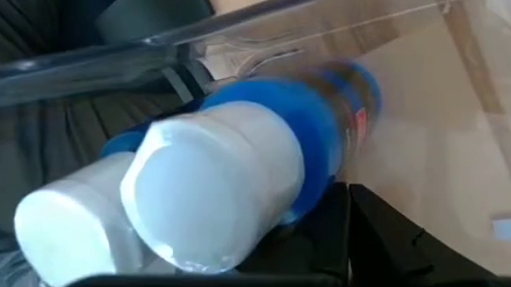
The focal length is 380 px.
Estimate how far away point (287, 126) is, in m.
0.075
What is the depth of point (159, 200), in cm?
6.4
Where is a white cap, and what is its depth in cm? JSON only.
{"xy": [215, 174], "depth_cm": 6.2}
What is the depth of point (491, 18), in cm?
13.0
